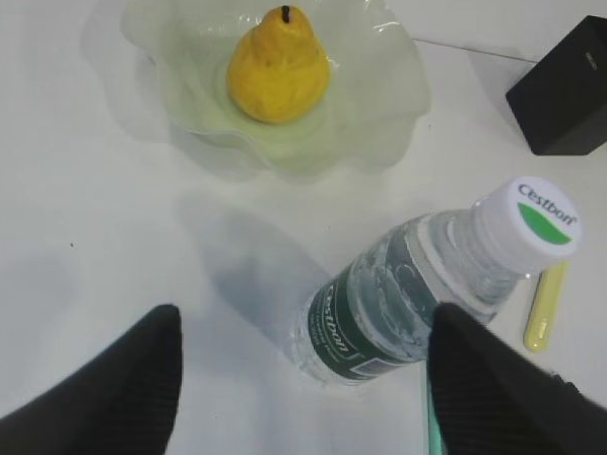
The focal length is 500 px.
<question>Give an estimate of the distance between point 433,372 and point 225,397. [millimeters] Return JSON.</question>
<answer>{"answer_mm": 192}</answer>
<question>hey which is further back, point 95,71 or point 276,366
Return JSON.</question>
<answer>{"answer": "point 95,71"}</answer>
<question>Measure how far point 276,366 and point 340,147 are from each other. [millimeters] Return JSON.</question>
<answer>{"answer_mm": 173}</answer>
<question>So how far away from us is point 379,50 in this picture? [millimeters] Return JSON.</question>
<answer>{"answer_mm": 406}</answer>
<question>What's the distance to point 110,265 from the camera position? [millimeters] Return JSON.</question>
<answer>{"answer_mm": 293}</answer>
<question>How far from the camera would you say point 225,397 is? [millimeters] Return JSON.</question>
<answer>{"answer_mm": 284}</answer>
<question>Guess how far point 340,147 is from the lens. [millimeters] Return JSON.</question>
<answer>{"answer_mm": 385}</answer>
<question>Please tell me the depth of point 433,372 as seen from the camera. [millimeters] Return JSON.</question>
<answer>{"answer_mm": 117}</answer>
